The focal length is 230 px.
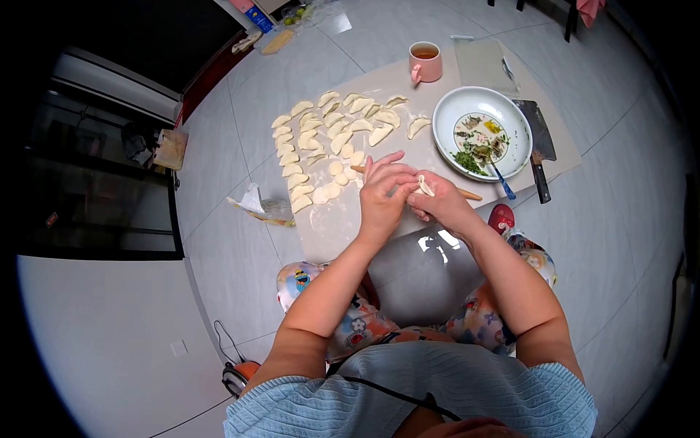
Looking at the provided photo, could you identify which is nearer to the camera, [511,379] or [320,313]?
[511,379]

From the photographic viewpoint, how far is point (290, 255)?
1.00 meters

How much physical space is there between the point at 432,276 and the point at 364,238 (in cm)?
59.1

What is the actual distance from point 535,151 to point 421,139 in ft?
1.00

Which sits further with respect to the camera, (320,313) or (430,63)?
(430,63)

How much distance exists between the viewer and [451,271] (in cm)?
80.2

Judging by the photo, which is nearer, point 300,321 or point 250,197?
point 300,321

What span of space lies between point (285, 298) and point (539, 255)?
48.8 cm

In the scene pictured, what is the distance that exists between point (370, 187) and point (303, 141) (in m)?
0.37

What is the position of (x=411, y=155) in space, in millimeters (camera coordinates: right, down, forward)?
(128, -171, 522)

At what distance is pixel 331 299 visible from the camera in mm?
336

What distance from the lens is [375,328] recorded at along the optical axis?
48.4 cm

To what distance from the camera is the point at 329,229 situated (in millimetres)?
569

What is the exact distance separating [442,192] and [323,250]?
354mm

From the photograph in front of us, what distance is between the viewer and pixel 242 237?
108.0 cm

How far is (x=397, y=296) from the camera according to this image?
84.4 centimetres

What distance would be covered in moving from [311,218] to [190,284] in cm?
124.9

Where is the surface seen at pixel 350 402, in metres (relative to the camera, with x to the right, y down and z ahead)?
(-0.010, 0.204, 0.202)

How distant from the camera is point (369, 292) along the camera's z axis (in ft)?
2.53

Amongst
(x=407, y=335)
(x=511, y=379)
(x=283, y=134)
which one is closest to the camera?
(x=511, y=379)

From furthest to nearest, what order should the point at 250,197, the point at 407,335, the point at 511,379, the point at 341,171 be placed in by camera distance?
the point at 250,197 → the point at 341,171 → the point at 407,335 → the point at 511,379

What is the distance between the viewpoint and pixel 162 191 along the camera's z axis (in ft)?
4.36

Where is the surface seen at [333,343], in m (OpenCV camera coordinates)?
(-0.053, 0.245, 0.424)
